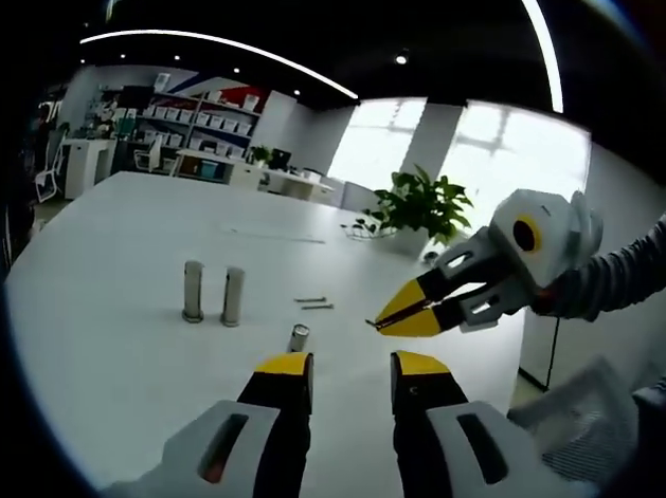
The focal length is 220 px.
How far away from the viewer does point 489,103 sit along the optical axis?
187.4 centimetres

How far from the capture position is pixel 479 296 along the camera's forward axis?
14.6cm

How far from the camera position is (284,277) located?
365mm

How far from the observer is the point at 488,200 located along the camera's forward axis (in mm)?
2029

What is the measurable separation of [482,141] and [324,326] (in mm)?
2936

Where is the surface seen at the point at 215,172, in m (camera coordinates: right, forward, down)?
(-2.376, 3.889, -1.537)

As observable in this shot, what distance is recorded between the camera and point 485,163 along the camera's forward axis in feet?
6.740

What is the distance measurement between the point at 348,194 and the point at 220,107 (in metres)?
4.202

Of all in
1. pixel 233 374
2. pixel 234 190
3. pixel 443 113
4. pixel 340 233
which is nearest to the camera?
pixel 233 374

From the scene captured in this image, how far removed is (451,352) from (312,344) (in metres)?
0.234

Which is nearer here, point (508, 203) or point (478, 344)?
point (508, 203)

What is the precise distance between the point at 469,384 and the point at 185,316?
0.374 m

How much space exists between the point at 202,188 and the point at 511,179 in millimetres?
2735

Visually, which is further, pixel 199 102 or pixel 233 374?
pixel 199 102

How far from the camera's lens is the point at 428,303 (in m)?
0.166

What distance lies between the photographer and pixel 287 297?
0.314 meters

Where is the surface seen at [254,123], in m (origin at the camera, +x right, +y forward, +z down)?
(-1.811, 4.302, -2.860)

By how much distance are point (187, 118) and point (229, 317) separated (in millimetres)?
5194

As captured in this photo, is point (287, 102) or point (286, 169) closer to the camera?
point (286, 169)

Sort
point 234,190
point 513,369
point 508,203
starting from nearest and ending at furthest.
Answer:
1. point 508,203
2. point 513,369
3. point 234,190

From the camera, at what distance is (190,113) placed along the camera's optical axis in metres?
3.369

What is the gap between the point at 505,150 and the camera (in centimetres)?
184.1

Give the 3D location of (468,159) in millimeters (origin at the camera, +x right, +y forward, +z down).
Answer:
(1635, 2221, -1122)
